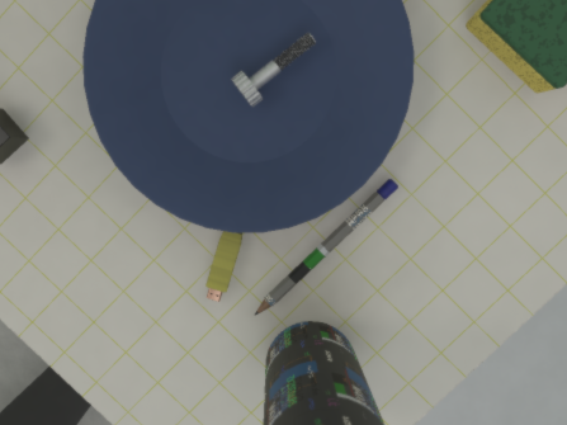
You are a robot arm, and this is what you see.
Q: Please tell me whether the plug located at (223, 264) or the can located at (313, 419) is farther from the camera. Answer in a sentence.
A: That would be the plug.
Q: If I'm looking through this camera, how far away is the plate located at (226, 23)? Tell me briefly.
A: Estimated at 28.8cm.
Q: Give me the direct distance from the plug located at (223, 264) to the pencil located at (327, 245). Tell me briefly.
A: Just about 6.0cm.
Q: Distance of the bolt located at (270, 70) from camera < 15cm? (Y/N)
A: N
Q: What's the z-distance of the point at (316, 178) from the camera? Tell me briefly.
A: Close to 28.8cm.
